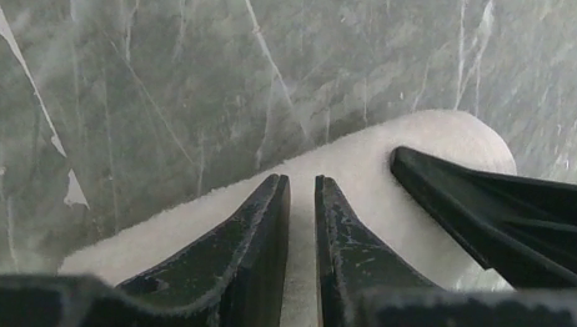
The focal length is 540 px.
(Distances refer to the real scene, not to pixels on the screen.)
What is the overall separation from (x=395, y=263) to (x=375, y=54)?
157mm

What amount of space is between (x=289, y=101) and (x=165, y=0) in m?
0.061

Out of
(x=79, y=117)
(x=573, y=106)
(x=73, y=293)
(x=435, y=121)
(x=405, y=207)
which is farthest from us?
(x=573, y=106)

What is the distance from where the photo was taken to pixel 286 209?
14.8 cm

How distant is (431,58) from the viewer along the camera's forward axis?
258 millimetres

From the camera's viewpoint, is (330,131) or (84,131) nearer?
(84,131)

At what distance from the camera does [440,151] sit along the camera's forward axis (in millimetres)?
201

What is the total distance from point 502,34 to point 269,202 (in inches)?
9.33

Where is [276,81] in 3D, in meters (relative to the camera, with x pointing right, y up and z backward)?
(-0.004, 0.030, -0.195)

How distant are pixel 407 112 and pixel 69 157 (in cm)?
15.7

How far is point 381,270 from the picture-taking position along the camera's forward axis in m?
0.083

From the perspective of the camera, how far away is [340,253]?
3.55 inches

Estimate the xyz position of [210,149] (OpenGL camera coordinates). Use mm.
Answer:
(-26, 5, -182)

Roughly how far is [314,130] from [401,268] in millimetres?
132

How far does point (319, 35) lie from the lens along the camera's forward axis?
0.670ft

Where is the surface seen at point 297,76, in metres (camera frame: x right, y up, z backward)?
(0.004, 0.033, -0.202)

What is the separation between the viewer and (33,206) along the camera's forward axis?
14.8 centimetres

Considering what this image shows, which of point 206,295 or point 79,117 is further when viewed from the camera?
point 79,117

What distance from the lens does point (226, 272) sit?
0.274ft

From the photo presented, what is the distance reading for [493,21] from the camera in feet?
0.954

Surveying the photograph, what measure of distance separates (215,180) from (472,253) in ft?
0.285

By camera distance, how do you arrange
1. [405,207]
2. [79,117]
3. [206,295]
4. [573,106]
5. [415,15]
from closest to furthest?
[206,295]
[79,117]
[405,207]
[415,15]
[573,106]

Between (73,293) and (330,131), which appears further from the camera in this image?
(330,131)
